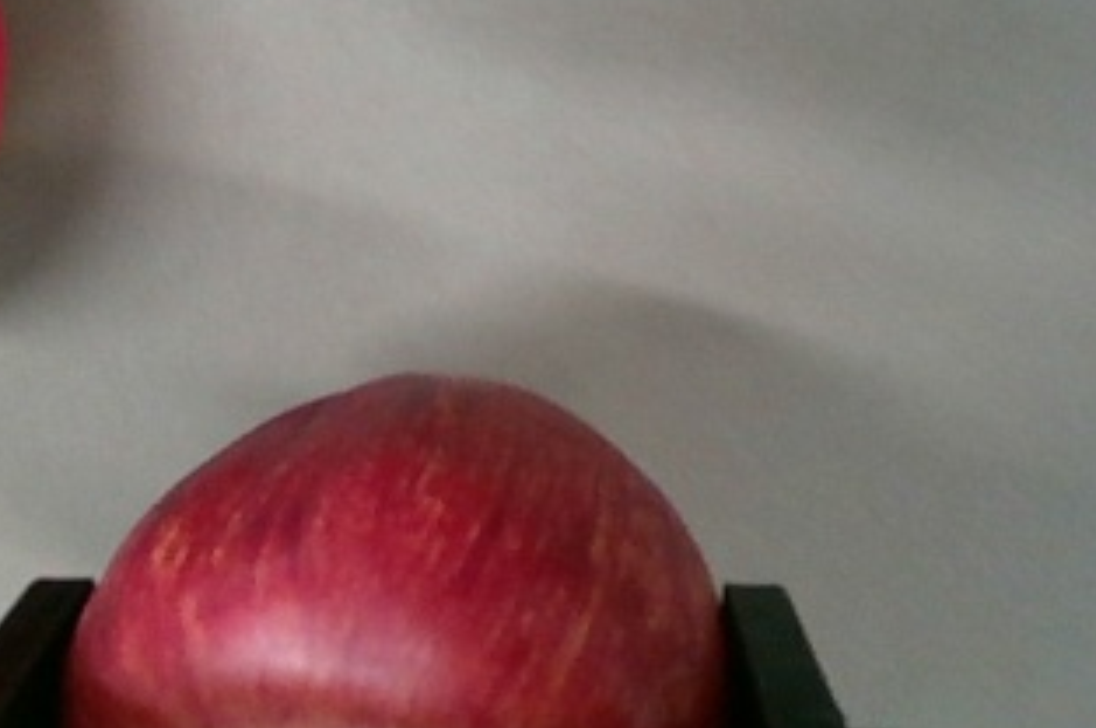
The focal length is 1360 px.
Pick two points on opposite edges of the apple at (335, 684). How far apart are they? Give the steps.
Physical span ≈ 6.4 cm
Endpoints: (68, 684), (723, 684)
Span in pixels = 723 - 68 = 655 px
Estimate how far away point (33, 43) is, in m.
0.213
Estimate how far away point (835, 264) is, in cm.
20.2
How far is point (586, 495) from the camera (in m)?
0.138
